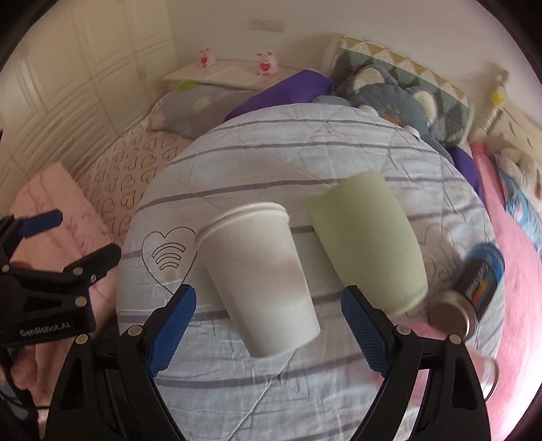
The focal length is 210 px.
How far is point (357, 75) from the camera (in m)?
0.631
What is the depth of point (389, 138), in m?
0.285
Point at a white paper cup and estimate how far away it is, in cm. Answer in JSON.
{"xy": [249, 253], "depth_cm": 12.5}
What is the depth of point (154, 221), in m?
0.205
